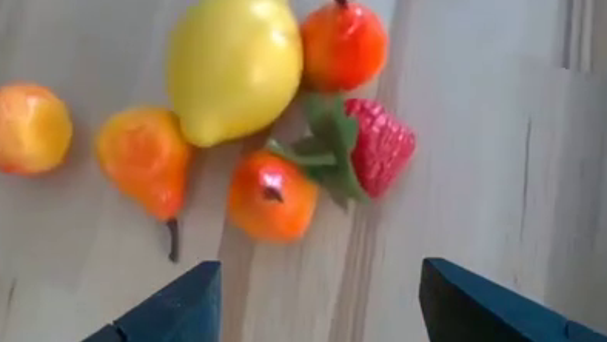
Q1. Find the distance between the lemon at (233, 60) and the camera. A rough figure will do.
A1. About 6in from the camera.

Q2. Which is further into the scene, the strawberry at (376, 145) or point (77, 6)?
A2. It's point (77, 6).

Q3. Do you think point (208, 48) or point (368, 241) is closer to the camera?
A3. Point (208, 48) sits closer.

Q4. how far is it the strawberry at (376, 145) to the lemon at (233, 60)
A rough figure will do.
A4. 2in or so.

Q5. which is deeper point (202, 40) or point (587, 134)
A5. Looks like point (587, 134).

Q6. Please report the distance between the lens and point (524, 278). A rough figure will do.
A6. Looks like 7in.

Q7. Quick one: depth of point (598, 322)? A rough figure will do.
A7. 7in or so.

